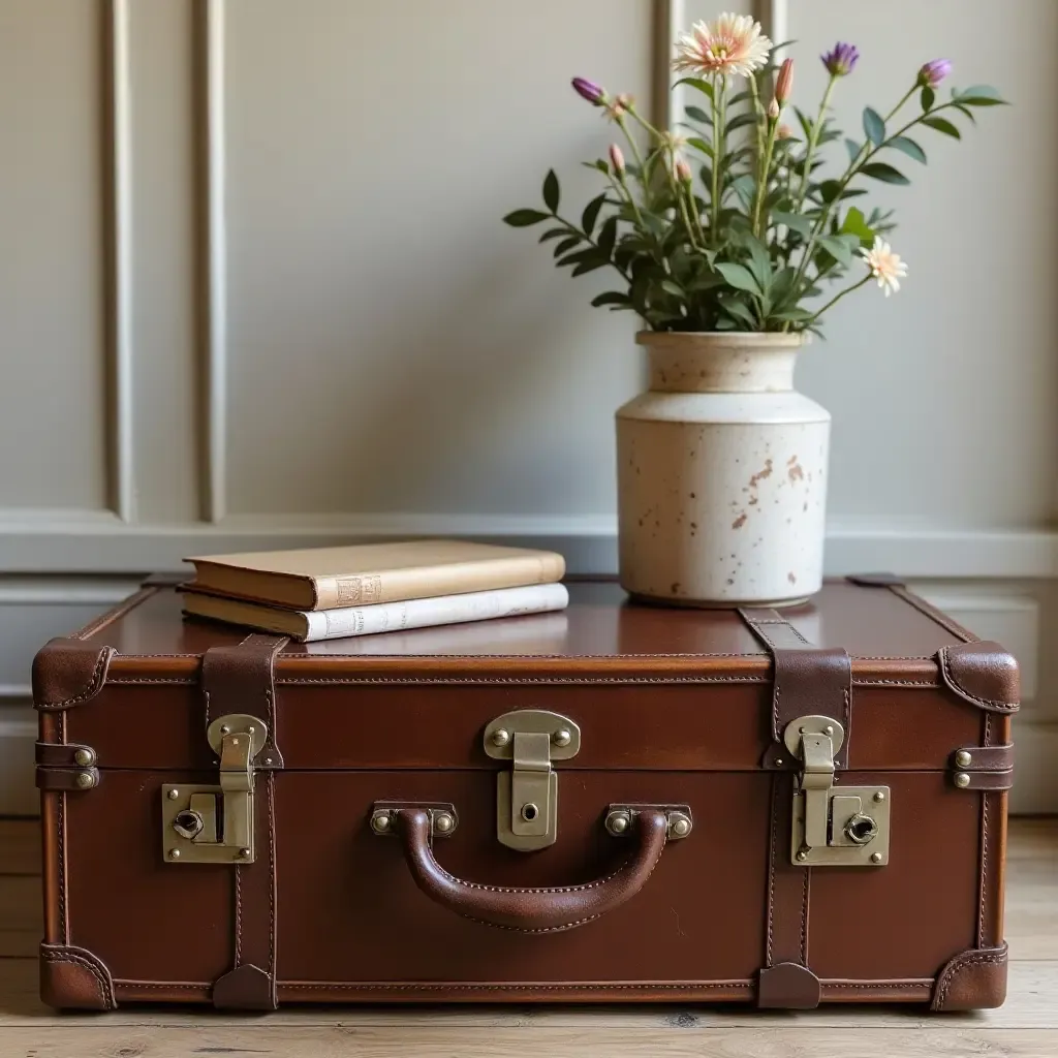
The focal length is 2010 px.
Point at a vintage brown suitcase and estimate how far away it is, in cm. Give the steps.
Pixel: (530, 807)
Edges: (49, 814), (1004, 800)
Size in the image = sqrt((1004 - 49)^2 + (814 - 800)^2) = 955 px
True size ≈ 58.9 cm
Distance = focal length * true size / size in the image = 2010 * 58.9 / 955 = 124.0 cm
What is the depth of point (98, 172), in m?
1.54
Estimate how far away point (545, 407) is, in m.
1.57
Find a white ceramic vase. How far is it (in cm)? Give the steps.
Pixel: (722, 473)
Edges: (720, 334), (722, 607)
Size in the image = sqrt((722 - 720)^2 + (607 - 334)^2) = 273 px
True size ≈ 18.9 cm
Distance = focal length * true size / size in the image = 2010 * 18.9 / 273 = 139.2 cm
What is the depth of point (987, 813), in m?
1.24
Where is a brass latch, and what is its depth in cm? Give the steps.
Pixel: (833, 804)
Edges: (802, 716), (854, 866)
Size in the image = sqrt((854 - 802)^2 + (866 - 716)^2) = 159 px
True size ≈ 9.7 cm
Distance = focal length * true size / size in the image = 2010 * 9.7 / 159 = 122.6 cm
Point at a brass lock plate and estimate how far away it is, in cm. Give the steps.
Pixel: (217, 804)
Edges: (191, 863), (250, 715)
Size in the image = sqrt((250 - 191)^2 + (863 - 715)^2) = 159 px
True size ≈ 9.7 cm
Distance = focal length * true size / size in the image = 2010 * 9.7 / 159 = 122.6 cm
